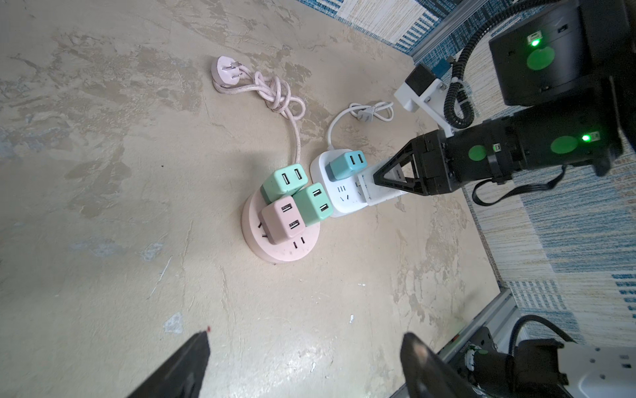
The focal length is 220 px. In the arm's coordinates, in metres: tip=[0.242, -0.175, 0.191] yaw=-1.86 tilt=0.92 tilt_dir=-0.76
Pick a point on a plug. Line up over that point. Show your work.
Plug: at (281, 219)
Where the gripper would land: (217, 292)
Gap right in the image ~ 0.040 m
Gap up in the image ~ 0.067 m
Image right, in the arm's axes = (cos(yaw), sin(yaw)) = (cos(-1.86), sin(-1.86)) = (-0.285, -0.958)
Image up, in the arm's axes = (-sin(yaw), cos(yaw)) = (0.958, -0.285)
Move = gap right * image right + gap up * image up = 0.040 * (-0.285, -0.958) + 0.067 * (0.958, -0.285) = (0.053, -0.057) m
Target = tip + move = (0.242, -0.175) + (0.053, -0.057) = (0.295, -0.232) m
Length of the move = sqrt(0.053**2 + (-0.057)**2) = 0.078 m
Lined up before the move (within 0.02 m)? 0.078 >= 0.02, so no
